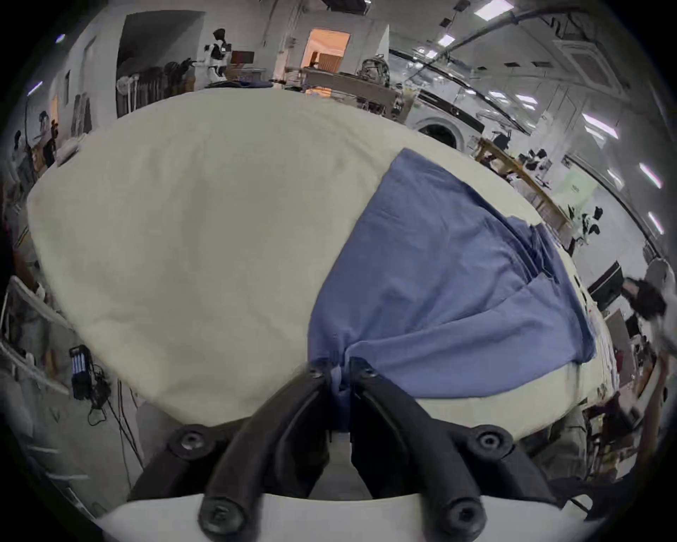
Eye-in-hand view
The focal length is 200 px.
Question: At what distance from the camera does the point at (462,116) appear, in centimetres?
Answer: 100.2cm

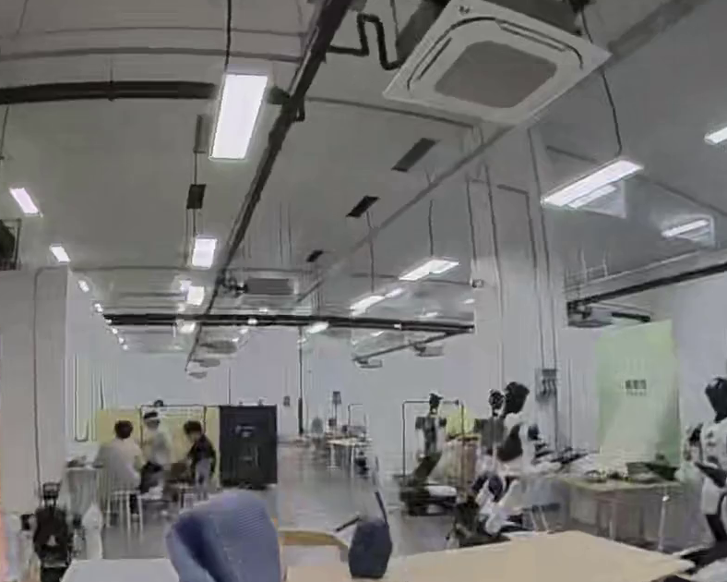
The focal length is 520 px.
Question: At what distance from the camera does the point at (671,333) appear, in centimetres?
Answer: 437.8cm

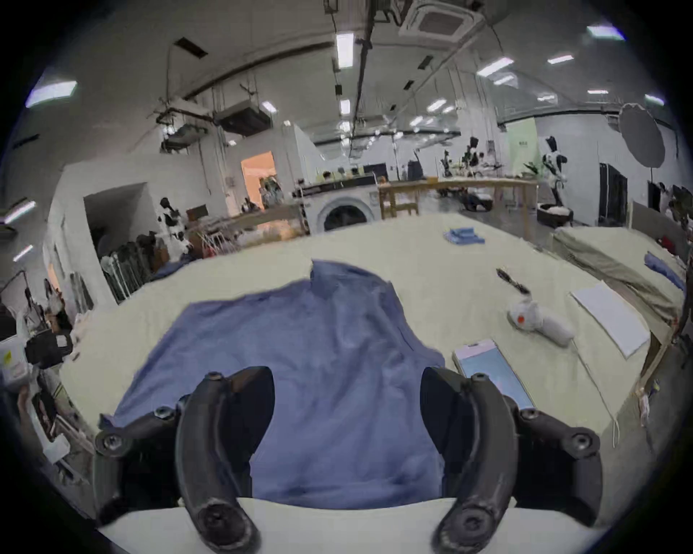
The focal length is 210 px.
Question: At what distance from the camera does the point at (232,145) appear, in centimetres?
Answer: 514.2cm

